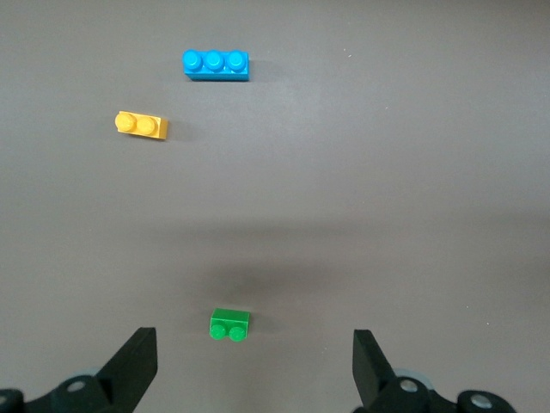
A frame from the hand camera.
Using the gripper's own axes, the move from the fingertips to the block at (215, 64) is 79 mm to the left, 240 mm up and 328 mm forward.
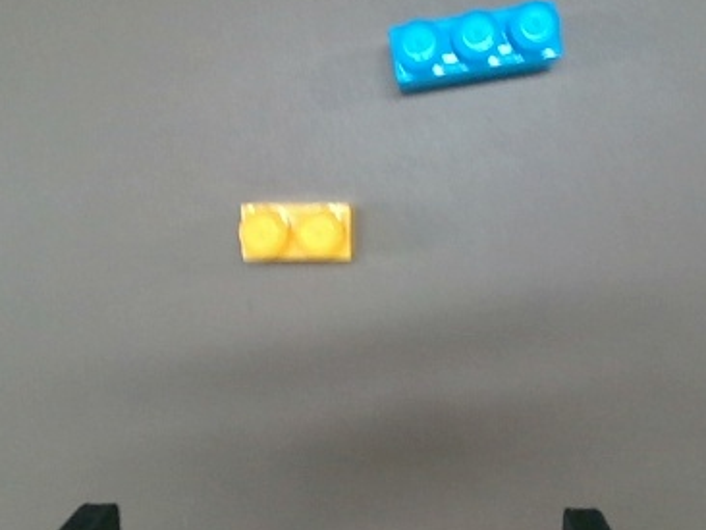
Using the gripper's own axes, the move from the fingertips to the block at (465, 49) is 50 mm to the right, 144 mm up and 251 mm forward.
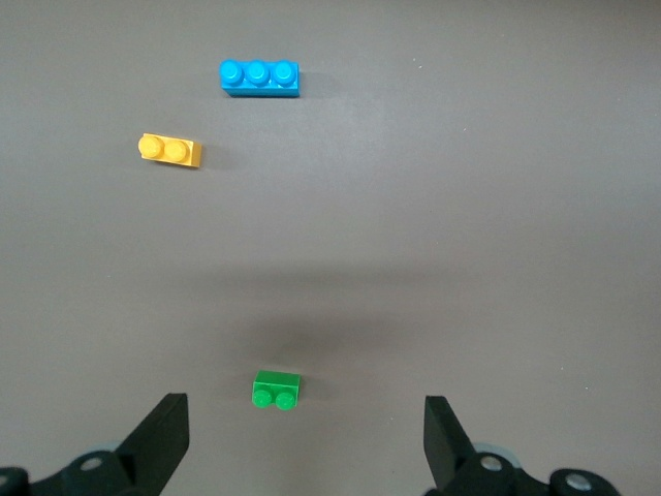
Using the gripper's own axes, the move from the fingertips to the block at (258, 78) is 79 mm to the left, 240 mm up and 328 mm forward.
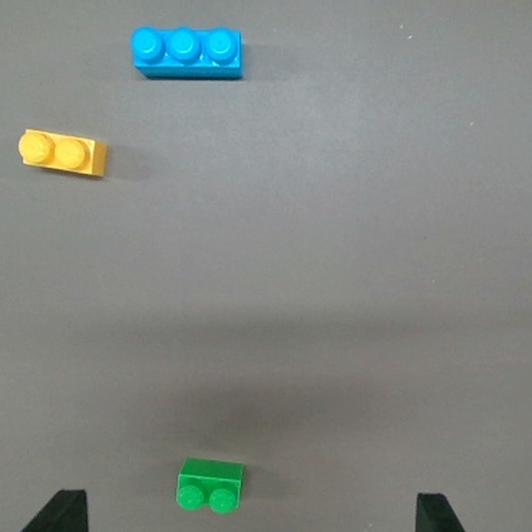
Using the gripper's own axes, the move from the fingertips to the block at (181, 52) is 83 mm to the left, 240 mm up and 328 mm forward.
